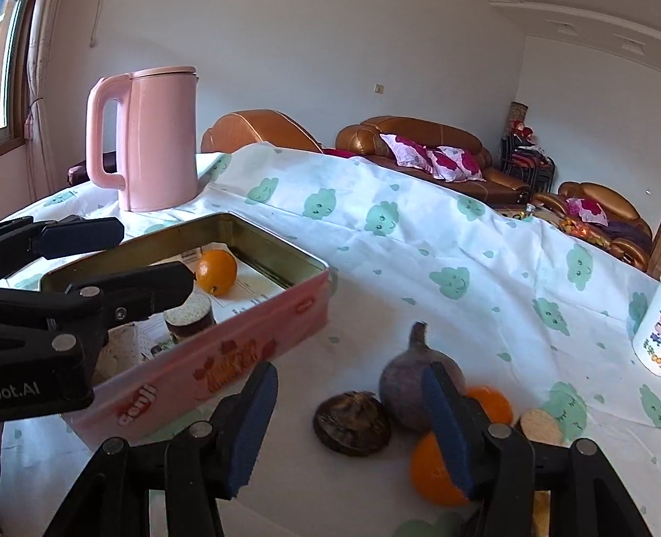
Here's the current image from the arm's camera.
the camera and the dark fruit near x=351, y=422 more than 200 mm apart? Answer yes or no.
no
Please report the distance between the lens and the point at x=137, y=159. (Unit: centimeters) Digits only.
36.9
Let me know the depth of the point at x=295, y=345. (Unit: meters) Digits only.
0.216
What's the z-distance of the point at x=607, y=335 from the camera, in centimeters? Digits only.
25.6
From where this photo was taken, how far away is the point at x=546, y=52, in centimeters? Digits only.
285.9
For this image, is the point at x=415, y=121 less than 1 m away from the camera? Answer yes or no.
no
